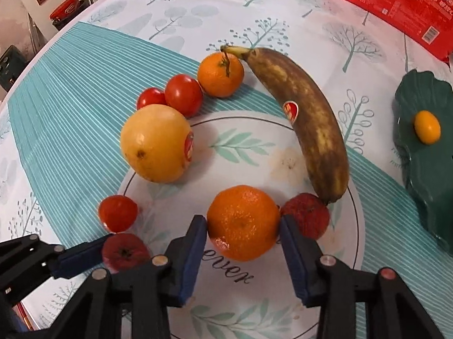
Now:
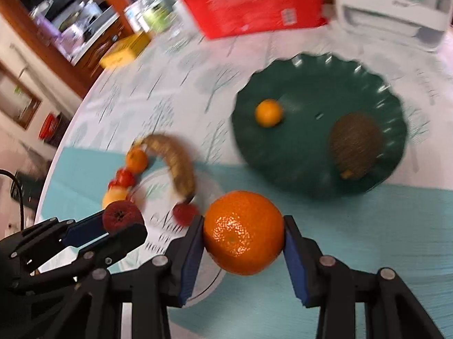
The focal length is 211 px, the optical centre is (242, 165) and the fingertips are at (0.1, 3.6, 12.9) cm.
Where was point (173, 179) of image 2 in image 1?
[316, 149]
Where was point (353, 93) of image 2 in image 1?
out of view
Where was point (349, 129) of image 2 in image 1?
out of view
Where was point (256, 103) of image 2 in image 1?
[418, 107]
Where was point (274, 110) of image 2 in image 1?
[434, 129]
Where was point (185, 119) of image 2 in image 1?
[315, 62]
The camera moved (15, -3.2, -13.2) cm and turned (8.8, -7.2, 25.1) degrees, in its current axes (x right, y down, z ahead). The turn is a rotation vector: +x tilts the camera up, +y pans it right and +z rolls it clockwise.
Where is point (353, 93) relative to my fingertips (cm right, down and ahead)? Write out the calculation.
In image 1: out of view, so can't triangulate
Estimated depth ~ 26.6 cm
Right of the camera ~ 16.2 cm
Down from the camera ~ -10.6 cm
Offset = (right, down, depth) - fingertips = (16.2, -10.6, 26.6) - (0.1, 3.6, 12.9) = (16.1, -14.2, 13.7) cm
Between the fingers? no
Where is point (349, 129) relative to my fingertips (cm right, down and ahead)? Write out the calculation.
In image 1: out of view, so can't triangulate
Estimated depth ~ 19.9 cm
Right of the camera ~ 11.2 cm
Down from the camera ~ -3.8 cm
Offset = (right, down, depth) - fingertips = (11.2, -3.8, 19.9) - (0.1, 3.6, 12.9) = (11.1, -7.4, 7.0) cm
Between the fingers? no
